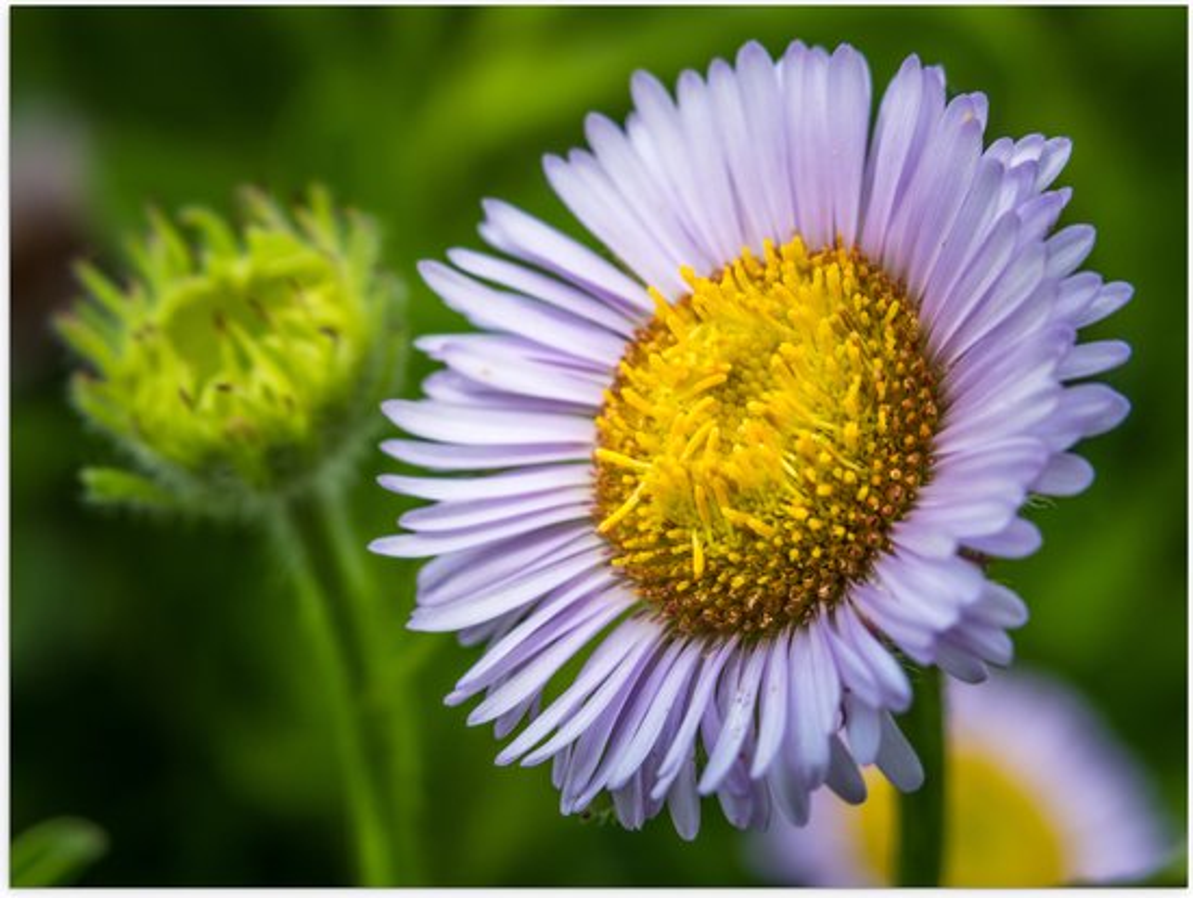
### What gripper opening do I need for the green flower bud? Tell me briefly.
2.1 cm wide.

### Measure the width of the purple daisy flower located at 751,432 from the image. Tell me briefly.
4.3 cm, roughly.

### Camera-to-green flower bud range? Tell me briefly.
16.2 cm from the camera.

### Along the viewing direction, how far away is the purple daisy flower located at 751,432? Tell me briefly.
14.7 cm, roughly.

